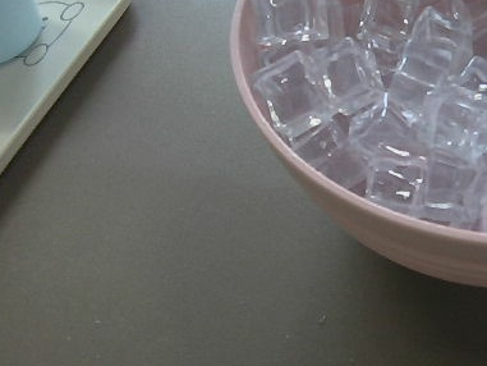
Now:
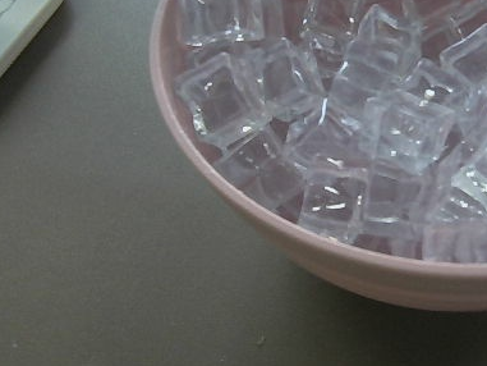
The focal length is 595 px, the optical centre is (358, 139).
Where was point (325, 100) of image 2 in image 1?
[385, 94]
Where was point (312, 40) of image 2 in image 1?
[370, 40]
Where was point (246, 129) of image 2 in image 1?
[314, 121]
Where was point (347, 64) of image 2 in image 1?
[405, 61]
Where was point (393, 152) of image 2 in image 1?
[448, 143]
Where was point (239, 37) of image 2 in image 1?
[305, 37]
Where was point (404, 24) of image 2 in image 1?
[456, 25]
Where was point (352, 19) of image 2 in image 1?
[406, 21]
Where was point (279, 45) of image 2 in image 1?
[341, 45]
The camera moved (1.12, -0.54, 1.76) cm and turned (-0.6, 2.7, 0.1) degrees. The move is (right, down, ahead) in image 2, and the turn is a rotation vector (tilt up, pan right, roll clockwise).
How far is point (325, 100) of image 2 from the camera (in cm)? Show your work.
Same point in image 1: (385, 94)
Lens distortion: small
Corrected for the turn = (385, 94) rotated by (0.6, -2.7, -0.1) degrees = (357, 88)
Disparity in x = 357 − 325 = 32 px
Pixels from centre = 357 − 358 = -1 px
Depth = (focal length × move right − pixels from centre × move ahead) ÷ disparity = (595 × 1.12 − (-1) × 1.76) ÷ 32 = (666.4 − (-1.76)) ÷ 32 = 668.16 ÷ 32 = 20.9 cm
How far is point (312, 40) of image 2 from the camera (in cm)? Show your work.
Same point in image 1: (370, 40)
Lens distortion: small
Corrected for the turn = (370, 40) rotated by (0.6, -2.7, -0.1) degrees = (342, 34)
Disparity in x = 342 − 312 = 30 px
Pixels from centre = 342 − 358 = -16 px
Depth = (focal length × move right − pixels from centre × move ahead) ÷ disparity = (595 × 1.12 − (-16) × 1.76) ÷ 30 = (666.4 − (-28.16)) ÷ 30 = 694.56 ÷ 30 = 23.2 cm
